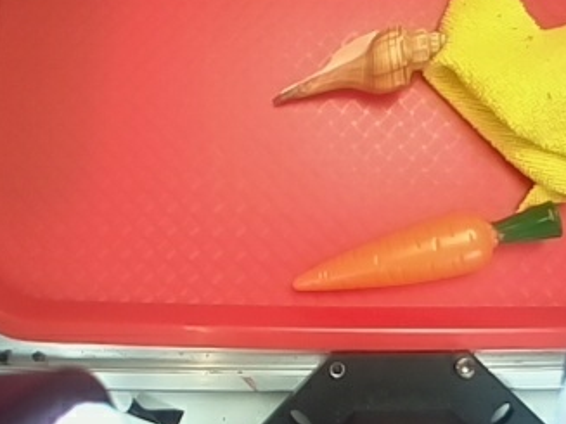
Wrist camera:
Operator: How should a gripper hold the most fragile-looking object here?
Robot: Gently, around its thicker part
Operator: Let me know the depth of the surface at <482, 289>. Use millimetres.
Robot: 276 mm
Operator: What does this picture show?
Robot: A long spiral seashell, an orange carrot with a green top and a yellow cloth lie on a red tray.
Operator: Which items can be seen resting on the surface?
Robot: Seashell, carrot, yellow cloth
